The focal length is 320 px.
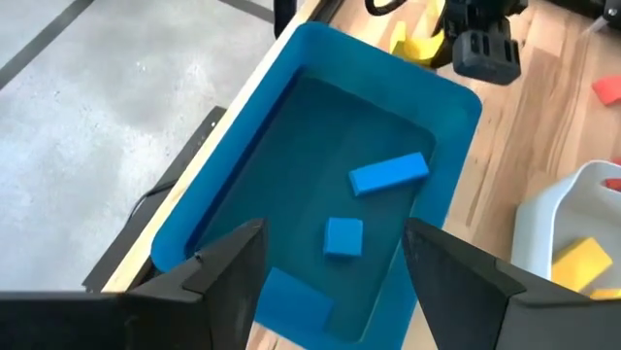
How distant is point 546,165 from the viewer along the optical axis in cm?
33.7

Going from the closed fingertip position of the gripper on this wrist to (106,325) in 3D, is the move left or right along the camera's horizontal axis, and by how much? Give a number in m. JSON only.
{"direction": "left", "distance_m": 0.033}

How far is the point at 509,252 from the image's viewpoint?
11.88 inches

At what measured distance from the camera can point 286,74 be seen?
31.7 cm

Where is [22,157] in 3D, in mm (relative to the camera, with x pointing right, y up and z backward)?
(-1054, 76, -1130)

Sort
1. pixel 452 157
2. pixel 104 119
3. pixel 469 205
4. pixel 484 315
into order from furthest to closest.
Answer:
pixel 104 119 → pixel 469 205 → pixel 452 157 → pixel 484 315

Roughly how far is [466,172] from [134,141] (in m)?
1.20

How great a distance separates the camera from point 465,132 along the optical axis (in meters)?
0.29

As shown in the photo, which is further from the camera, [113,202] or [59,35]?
[59,35]

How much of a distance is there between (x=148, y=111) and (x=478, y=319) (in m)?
1.38

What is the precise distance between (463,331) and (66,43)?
1.76m

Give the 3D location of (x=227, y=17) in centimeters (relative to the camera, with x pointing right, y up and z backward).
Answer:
(-39.0, 73.5, -143.0)

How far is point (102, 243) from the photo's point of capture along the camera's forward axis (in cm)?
104.6

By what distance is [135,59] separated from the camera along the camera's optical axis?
131.2 cm

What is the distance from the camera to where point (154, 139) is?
1.19 m

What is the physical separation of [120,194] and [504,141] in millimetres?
1177

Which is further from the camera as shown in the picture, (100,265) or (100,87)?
(100,87)

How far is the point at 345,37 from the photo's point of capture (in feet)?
0.96

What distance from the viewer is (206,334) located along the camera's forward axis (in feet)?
0.19

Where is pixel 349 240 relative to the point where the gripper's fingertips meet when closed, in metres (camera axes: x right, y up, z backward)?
(0.021, -0.033, -0.153)

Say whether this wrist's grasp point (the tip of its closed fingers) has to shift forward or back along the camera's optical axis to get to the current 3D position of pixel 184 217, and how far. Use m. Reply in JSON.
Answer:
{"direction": "forward", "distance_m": 0.138}

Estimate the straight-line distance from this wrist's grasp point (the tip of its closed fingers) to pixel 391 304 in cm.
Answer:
17.9

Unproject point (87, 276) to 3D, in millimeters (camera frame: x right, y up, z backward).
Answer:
(-715, -313, -988)

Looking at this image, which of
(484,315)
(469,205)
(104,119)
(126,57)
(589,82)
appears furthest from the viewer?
(126,57)

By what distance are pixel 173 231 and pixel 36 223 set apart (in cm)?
117.0

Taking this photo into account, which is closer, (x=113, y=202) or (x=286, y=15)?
(x=286, y=15)

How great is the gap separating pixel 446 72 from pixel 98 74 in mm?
1409
